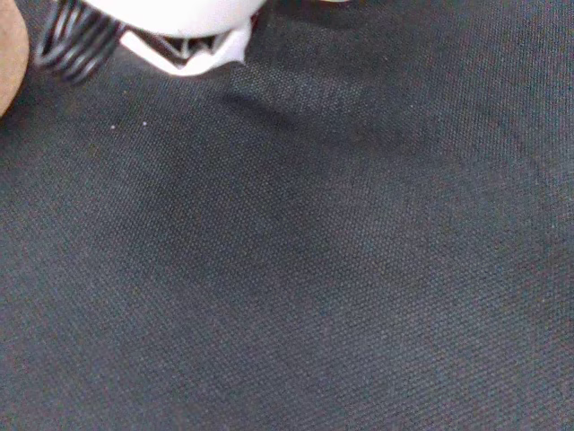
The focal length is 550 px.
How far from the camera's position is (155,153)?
0.123 metres

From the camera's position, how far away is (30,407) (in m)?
0.096

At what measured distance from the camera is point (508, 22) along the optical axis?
0.463 ft

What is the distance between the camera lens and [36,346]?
102 millimetres

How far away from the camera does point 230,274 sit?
0.108m

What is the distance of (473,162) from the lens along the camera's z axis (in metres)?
0.121

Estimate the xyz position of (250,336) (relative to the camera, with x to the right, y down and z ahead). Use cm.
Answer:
(-0.7, 2.2, 10.2)

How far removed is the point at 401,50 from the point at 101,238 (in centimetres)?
8.4

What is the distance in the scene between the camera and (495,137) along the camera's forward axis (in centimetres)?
12.4

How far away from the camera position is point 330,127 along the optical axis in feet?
0.412

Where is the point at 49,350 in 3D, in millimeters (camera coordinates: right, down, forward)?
(-44, 25, 101)

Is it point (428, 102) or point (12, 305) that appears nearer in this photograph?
point (12, 305)

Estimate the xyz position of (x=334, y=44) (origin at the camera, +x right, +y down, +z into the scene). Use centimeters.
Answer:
(1.1, -4.3, 13.8)

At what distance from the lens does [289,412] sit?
96mm

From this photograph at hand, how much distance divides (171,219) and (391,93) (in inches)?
2.34

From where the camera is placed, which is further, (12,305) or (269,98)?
(269,98)

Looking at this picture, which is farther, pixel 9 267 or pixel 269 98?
pixel 269 98

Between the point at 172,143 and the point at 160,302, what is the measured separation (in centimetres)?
3.8

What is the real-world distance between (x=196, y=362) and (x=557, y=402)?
0.209ft
